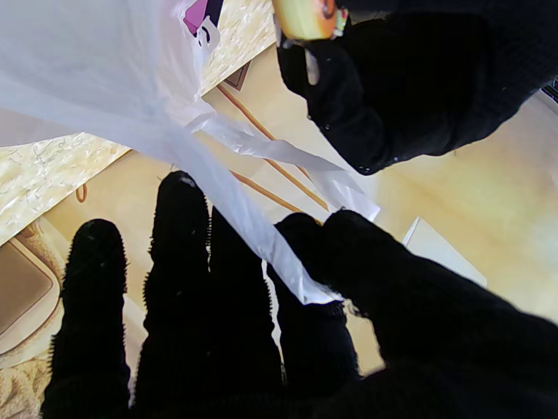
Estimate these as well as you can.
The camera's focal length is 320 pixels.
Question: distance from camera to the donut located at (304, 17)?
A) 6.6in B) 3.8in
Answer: B

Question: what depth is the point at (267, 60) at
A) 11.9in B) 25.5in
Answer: B

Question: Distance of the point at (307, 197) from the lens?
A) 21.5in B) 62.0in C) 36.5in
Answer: A

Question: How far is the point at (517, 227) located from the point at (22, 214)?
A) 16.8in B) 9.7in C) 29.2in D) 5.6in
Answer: C

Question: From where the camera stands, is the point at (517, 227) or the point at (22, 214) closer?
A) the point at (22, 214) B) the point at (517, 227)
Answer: A

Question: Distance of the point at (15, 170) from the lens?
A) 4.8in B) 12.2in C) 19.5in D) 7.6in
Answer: B

